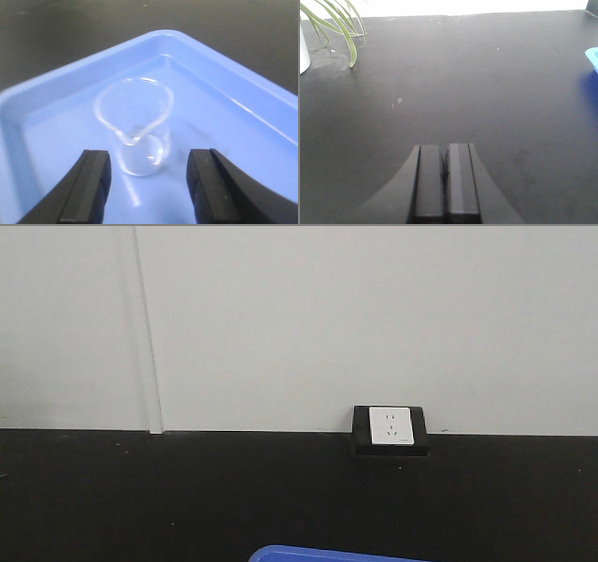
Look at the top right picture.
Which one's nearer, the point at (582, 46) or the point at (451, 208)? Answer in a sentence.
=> That's the point at (451, 208).
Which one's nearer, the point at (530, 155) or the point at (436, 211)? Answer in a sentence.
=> That's the point at (436, 211).
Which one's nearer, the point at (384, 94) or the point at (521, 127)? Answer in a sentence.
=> That's the point at (521, 127).
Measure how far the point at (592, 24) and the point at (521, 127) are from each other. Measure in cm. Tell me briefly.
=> Approximately 48.7cm.
